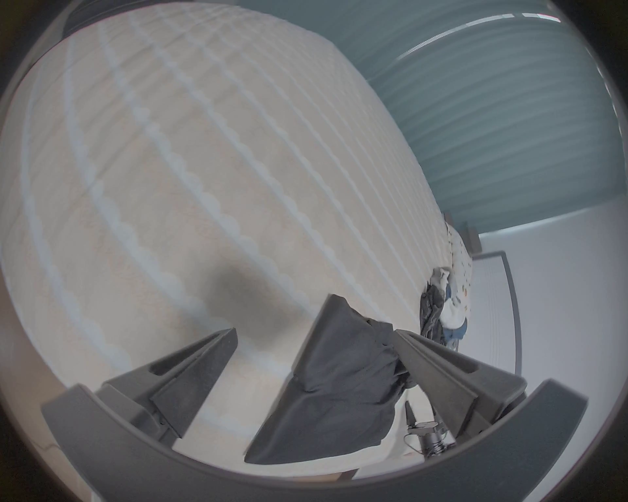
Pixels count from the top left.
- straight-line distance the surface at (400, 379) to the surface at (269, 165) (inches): 18.2
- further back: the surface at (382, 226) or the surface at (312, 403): surface at (382, 226)
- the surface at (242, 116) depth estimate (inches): 7.1
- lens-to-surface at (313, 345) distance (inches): 6.9
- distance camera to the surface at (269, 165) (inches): 7.8
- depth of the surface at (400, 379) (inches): 11.2
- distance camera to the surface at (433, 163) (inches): 43.9
